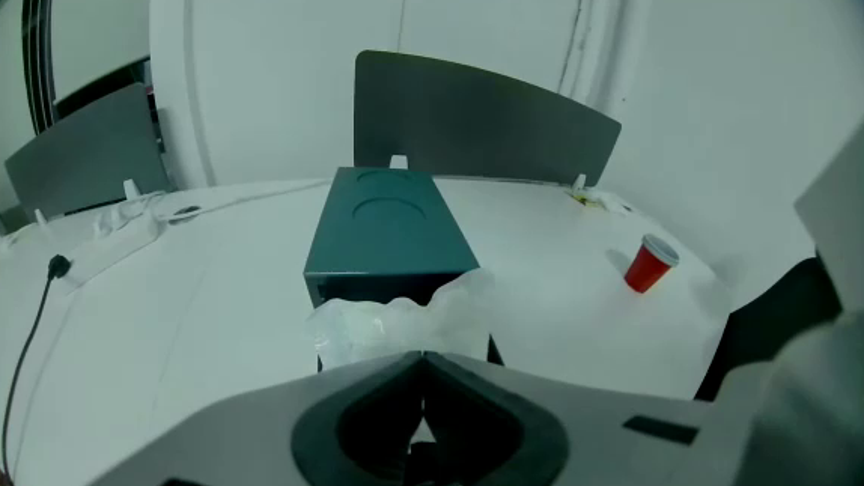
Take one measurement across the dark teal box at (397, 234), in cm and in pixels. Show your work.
Real size ≈ 14.8 cm
Edges: (315, 237), (463, 233)
Size in the image = √((463 − 315)² + (237 − 233)²) = 148 px
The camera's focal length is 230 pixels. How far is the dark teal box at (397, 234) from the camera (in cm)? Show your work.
Distance = focal length × real size ÷ size in the image = 230 × 14.8 ÷ 148 = 23.0 cm
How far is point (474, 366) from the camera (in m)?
0.091
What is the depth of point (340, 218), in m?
0.233
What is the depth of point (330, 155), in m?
0.513
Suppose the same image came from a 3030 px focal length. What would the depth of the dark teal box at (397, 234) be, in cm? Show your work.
Distance = focal length × real size ÷ size in the image = 3030 × 14.8 ÷ 148 = 303.0 cm
